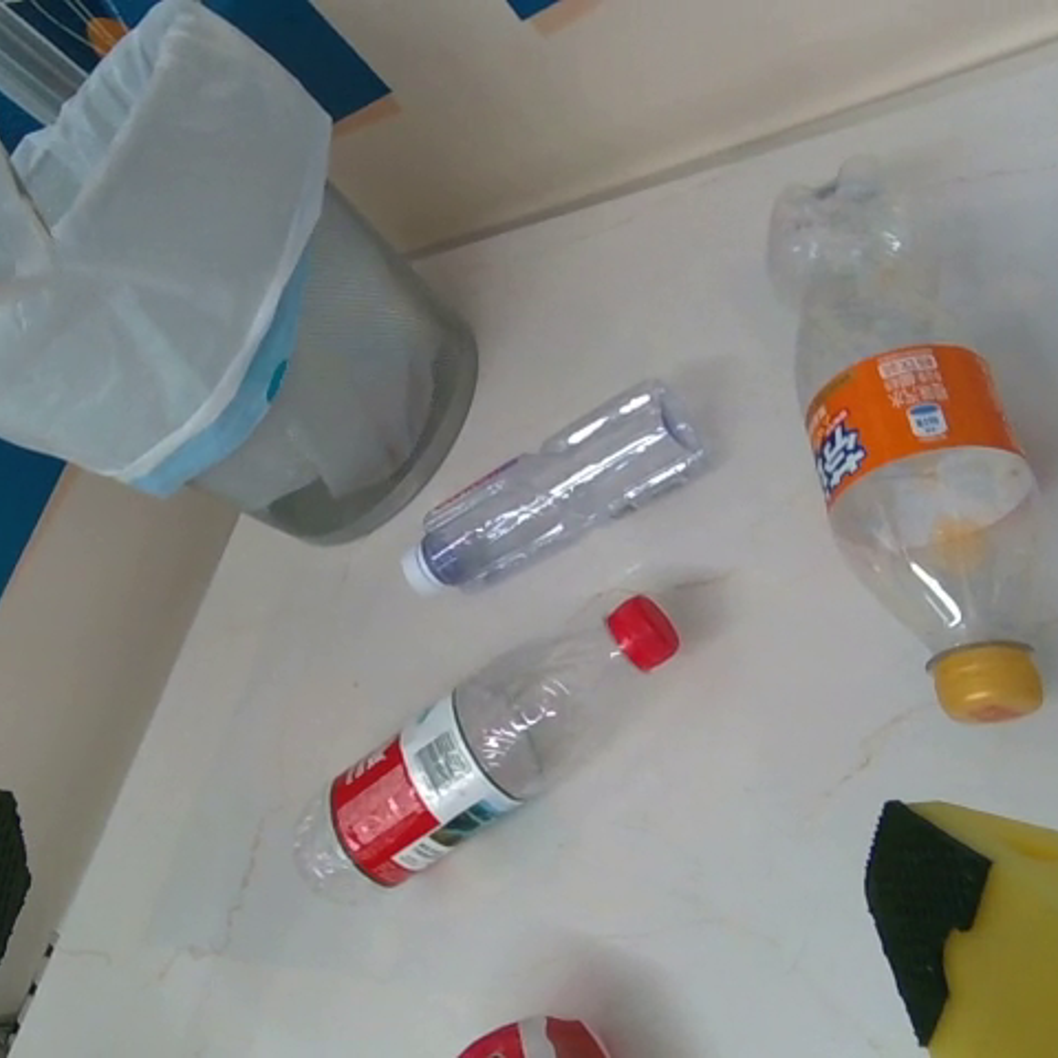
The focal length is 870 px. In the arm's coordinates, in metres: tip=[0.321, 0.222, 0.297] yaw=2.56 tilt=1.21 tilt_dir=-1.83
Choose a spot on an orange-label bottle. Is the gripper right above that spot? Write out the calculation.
Orange-label bottle: pixel (920, 397)
Spot straight below the gripper: (1029, 1045)
Gap right in the picture: about 0.048 m (measured parallel to the ground, though from here the point appears left of the landing spot)
Gap up in the picture: about 0.196 m
Picture right, in the arm's axes = (cos(yaw), sin(yaw)) = (cos(2.56), sin(2.56)) = (-0.836, 0.549)
Picture up, in the arm's axes = (-sin(yaw), cos(yaw)) = (-0.549, -0.836)
Move = gap right * picture right + gap up * picture up = 0.048 * (-0.836, 0.549) + 0.196 * (-0.549, -0.836) = (-0.148, -0.138) m
Goal = tip + move = (0.321, 0.222) + (-0.148, -0.138) = (0.173, 0.084) m
Length of the move = sqrt((-0.148)^2 + (-0.138)^2) = 0.202 m
Lined up (within 0.02 m)? 0.202 >= 0.02, so no
